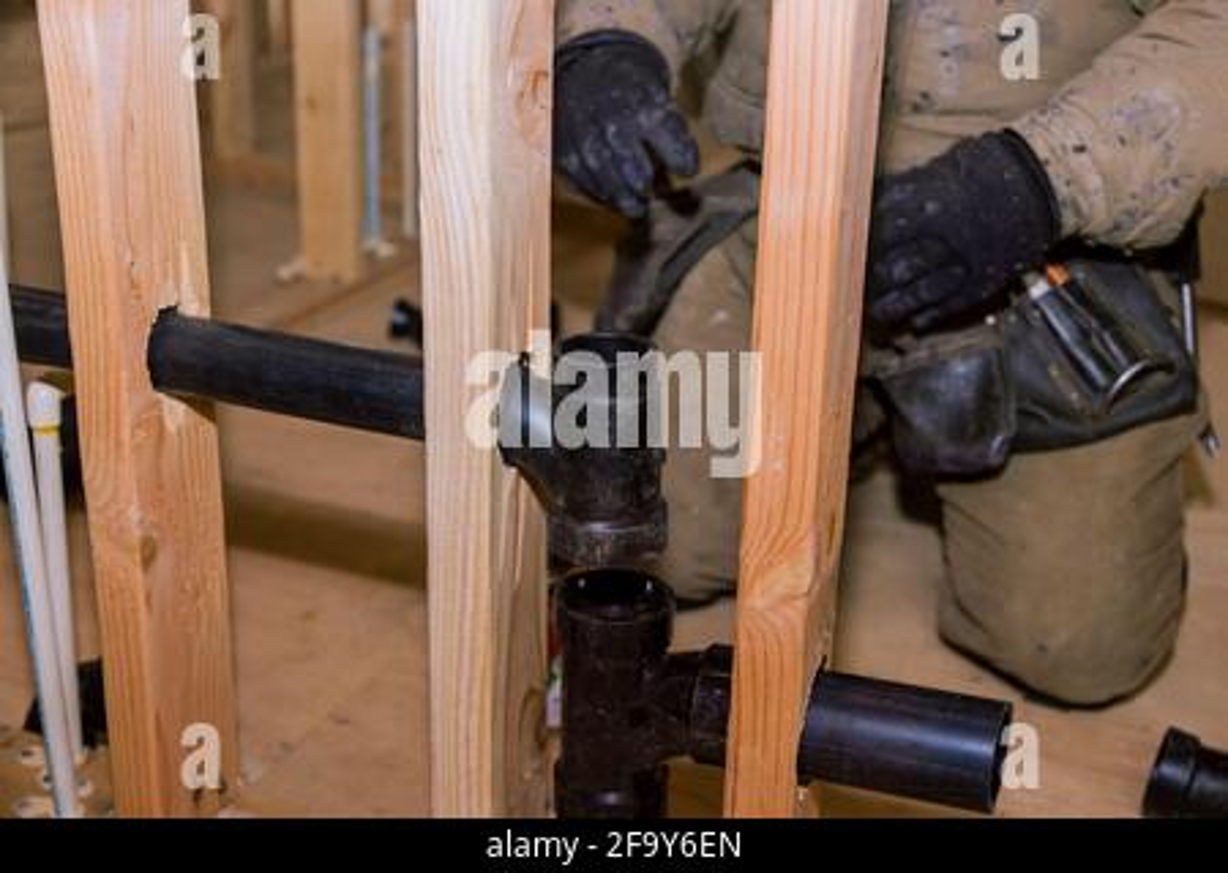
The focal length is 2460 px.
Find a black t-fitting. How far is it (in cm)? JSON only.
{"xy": [590, 448], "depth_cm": 132.4}
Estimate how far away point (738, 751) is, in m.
1.345
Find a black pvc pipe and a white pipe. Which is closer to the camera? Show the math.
Black pvc pipe: pixel (249, 369), depth ≈ 141.9 cm
White pipe: pixel (55, 544), depth ≈ 156.9 cm
Depths: 141.9 < 156.9
Answer: black pvc pipe
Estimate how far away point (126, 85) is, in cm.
139.0
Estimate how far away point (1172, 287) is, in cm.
193.5
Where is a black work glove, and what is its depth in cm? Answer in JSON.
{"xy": [959, 233], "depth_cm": 171.7}
